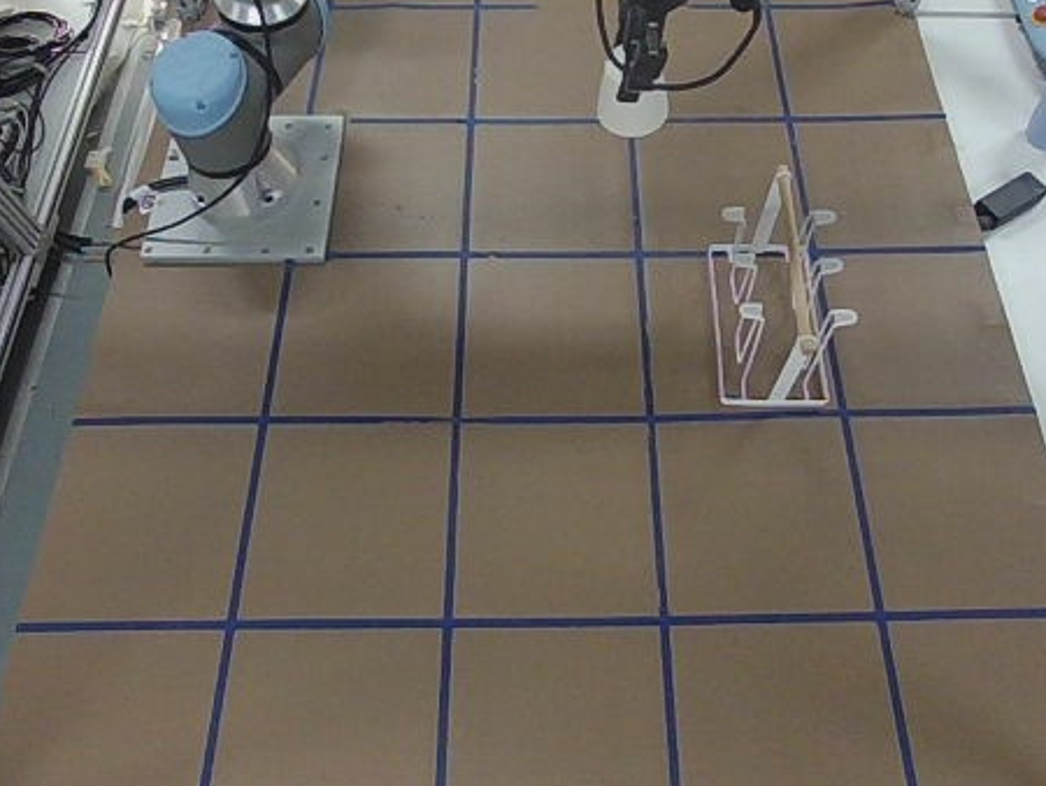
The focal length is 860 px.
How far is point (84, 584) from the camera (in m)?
0.967
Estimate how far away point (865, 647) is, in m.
0.930
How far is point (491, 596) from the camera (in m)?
0.959
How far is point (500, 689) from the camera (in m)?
0.912
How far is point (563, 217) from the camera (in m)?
1.218
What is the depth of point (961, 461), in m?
1.030
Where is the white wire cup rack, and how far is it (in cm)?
(772, 331), 111.7 cm
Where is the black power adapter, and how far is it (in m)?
(991, 208), 1.280 m
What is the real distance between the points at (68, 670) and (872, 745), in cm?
85.5
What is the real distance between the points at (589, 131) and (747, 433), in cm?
51.4
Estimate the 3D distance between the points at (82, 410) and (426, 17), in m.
0.787
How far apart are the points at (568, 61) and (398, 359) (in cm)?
56.3
